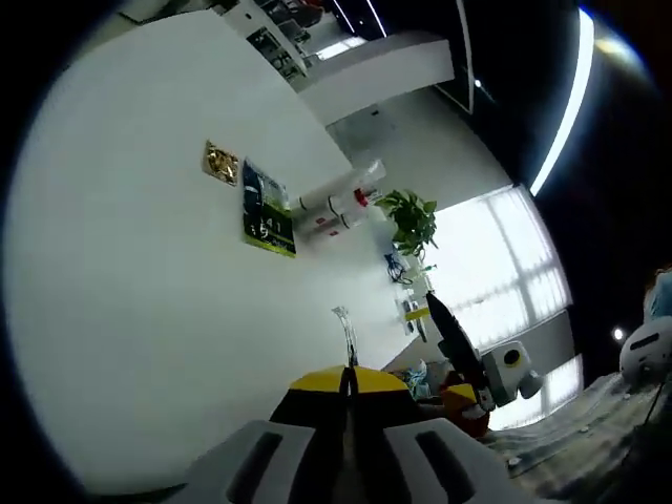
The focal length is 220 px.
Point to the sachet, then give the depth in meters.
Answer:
(265, 208), 0.313 meters

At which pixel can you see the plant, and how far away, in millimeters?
(413, 219), 1115 millimeters

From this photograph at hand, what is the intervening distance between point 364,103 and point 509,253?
263.6 cm

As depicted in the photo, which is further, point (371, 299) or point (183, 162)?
point (371, 299)

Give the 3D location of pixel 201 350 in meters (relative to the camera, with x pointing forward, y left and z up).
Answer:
(0.151, 0.125, -0.072)

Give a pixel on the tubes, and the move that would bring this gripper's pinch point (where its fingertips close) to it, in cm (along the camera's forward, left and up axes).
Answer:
(336,200), offset (23.4, 1.4, 16.0)

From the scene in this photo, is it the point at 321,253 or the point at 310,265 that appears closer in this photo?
the point at 310,265

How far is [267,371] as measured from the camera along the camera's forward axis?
211mm

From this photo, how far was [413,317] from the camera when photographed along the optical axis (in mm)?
1082

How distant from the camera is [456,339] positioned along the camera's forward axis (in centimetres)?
26.9

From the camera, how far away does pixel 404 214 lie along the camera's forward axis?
3.736 ft

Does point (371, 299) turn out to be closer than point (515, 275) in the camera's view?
Yes

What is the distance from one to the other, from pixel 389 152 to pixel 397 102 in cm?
113.8

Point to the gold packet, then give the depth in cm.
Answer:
(222, 164), 24.8 cm

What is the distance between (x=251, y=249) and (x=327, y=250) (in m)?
0.24

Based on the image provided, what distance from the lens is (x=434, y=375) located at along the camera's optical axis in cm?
176.3

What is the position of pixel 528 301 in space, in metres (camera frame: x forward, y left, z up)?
(1.945, -2.151, -0.426)

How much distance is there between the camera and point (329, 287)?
42.9cm

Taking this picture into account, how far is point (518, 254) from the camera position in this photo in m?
2.08

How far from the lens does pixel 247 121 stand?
1.106 feet

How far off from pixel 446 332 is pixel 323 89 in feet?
9.39
